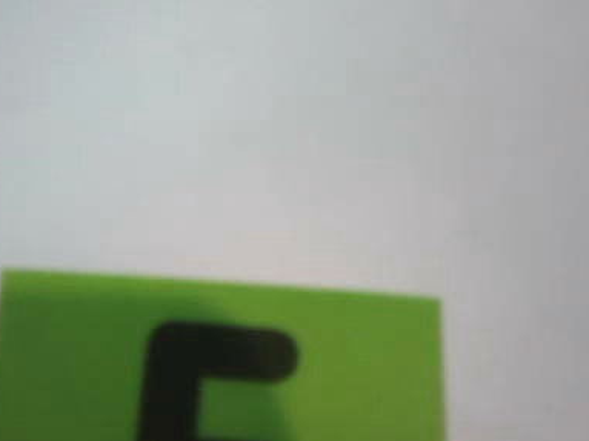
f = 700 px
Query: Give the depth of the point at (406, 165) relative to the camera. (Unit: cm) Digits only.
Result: 19.7
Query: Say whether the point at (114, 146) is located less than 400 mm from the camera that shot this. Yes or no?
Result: Yes.
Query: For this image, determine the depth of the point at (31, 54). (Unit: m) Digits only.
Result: 0.187
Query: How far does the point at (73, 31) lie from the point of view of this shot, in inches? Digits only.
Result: 7.5
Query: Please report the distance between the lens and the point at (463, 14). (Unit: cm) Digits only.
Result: 21.3
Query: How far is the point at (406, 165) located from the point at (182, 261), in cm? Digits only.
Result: 6.8
